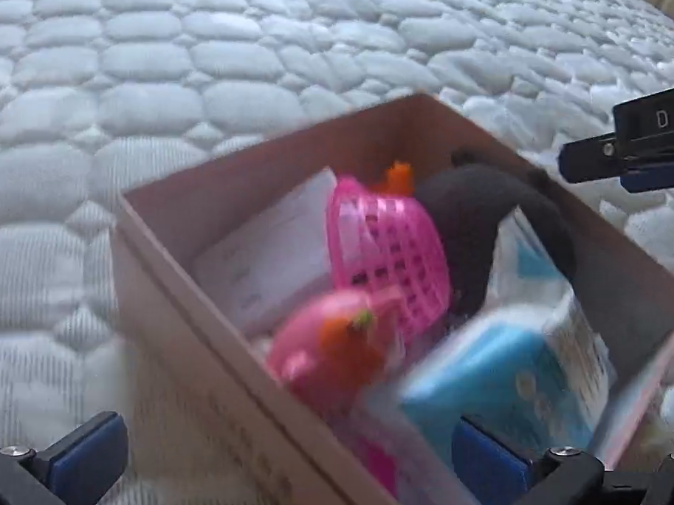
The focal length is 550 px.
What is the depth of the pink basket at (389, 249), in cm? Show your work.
Actual span ≈ 6.4 cm
Edge pixels: (328, 199), (447, 311)
Apparent span = √((447 − 328)² + (311 − 199)²) = 163 px
Depth = focal length × actual span / apparent span = 550 × 6.4 / 163 = 21.6 cm
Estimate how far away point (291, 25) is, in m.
0.47
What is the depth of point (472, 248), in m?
0.23
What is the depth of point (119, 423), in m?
0.13
